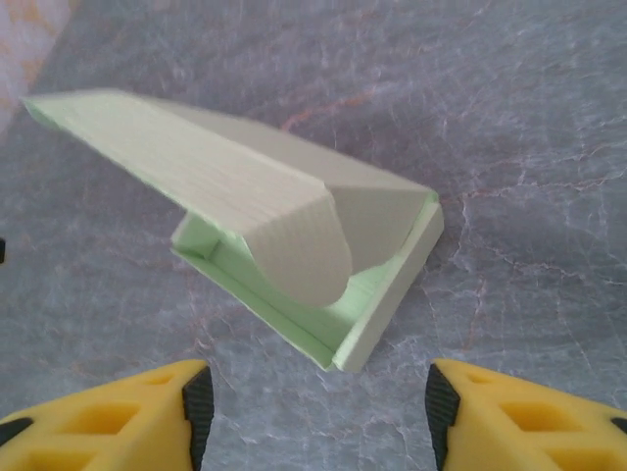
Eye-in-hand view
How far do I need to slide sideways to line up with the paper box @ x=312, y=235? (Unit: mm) left by 2 mm
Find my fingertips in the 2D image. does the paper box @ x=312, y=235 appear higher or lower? higher
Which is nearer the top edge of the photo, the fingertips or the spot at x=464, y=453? the fingertips
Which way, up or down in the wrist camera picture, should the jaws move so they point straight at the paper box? up
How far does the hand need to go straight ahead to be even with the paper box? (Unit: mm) approximately 32 mm
